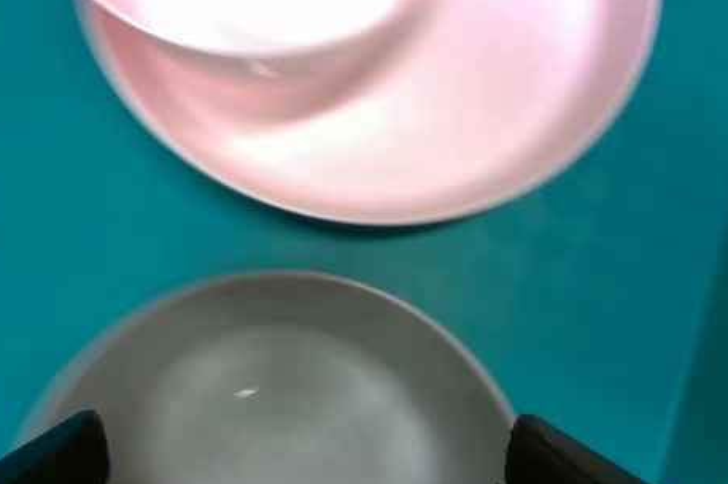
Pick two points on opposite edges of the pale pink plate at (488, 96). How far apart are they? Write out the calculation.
Real size ≈ 15.4 cm
Edge pixels: (140, 118), (637, 81)
Size in pixels = √((637 - 140)² + (118 - 81)²) = 498 px
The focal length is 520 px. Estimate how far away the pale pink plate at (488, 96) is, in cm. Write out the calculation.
Distance = focal length · real size / size in pixels = 520 · 15.4 / 498 = 16.1 cm
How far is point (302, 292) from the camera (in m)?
0.16
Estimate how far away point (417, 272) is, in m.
0.17
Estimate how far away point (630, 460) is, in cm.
16.1
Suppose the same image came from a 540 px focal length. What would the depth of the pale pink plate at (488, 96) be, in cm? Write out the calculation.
Distance = focal length · real size / size in pixels = 540 · 15.4 / 498 = 16.7 cm
